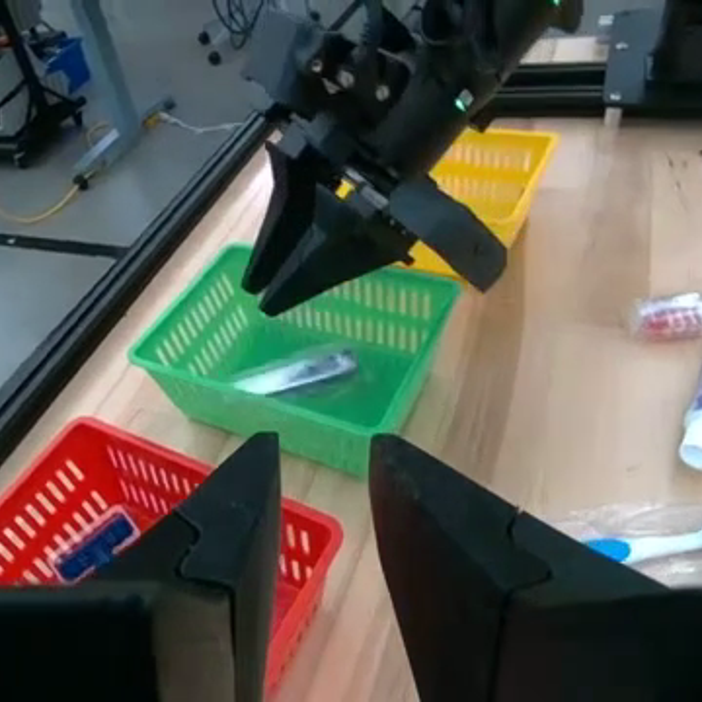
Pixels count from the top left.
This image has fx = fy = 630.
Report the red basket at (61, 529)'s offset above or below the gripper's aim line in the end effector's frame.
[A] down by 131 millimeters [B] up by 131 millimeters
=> A
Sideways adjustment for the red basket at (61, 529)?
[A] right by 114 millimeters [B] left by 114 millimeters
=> B
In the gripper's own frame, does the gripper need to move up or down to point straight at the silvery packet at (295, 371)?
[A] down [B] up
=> A
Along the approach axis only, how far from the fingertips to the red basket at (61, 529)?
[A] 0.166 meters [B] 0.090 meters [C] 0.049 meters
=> A
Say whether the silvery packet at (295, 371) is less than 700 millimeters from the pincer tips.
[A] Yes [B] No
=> A
